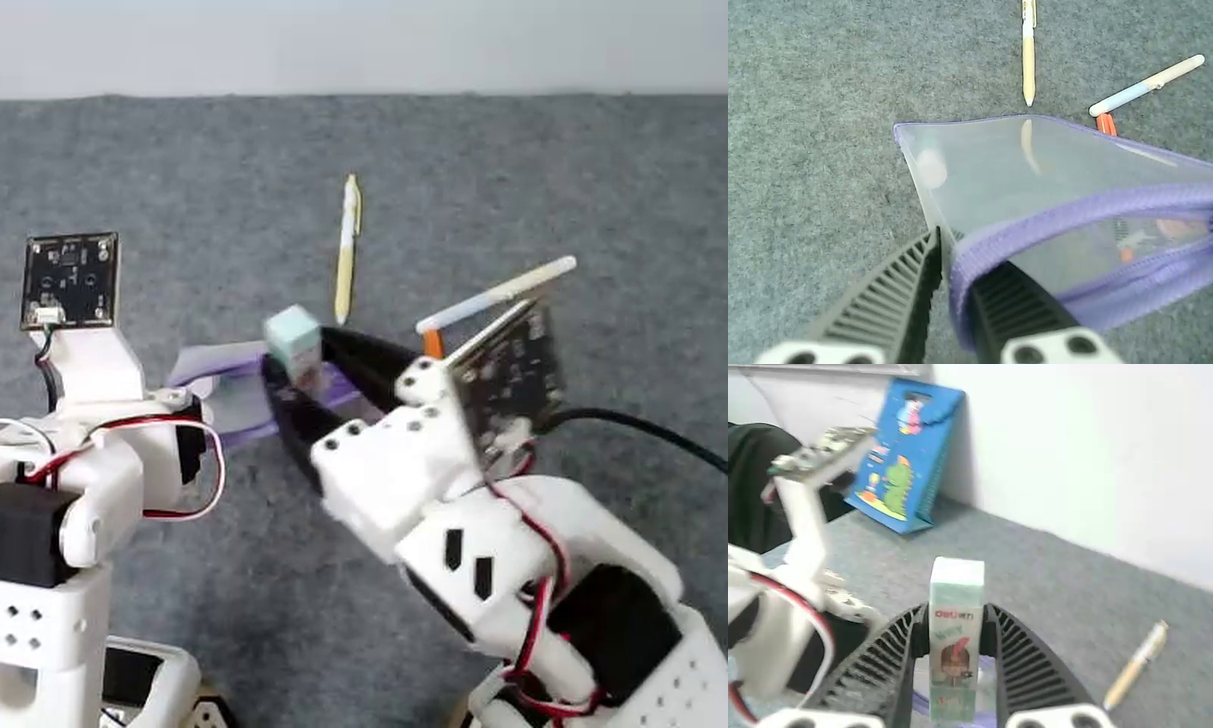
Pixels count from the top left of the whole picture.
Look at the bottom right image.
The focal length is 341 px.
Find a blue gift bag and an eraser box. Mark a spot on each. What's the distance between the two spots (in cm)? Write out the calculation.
Blue gift bag: at (906, 455), depth ≈ 62.3 cm
Eraser box: at (956, 661), depth ≈ 12.0 cm
Difference in the image plane ≈ 24.0 cm
Depth difference = 62.3 - 12.0 = 50.3 cm
Distance = √(difference in the image plane² + depth difference²) = √(24.0² + 50.3²) = 55.7 cm
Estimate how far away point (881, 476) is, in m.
0.656
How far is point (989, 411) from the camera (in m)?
0.568
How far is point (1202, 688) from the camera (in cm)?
34.0
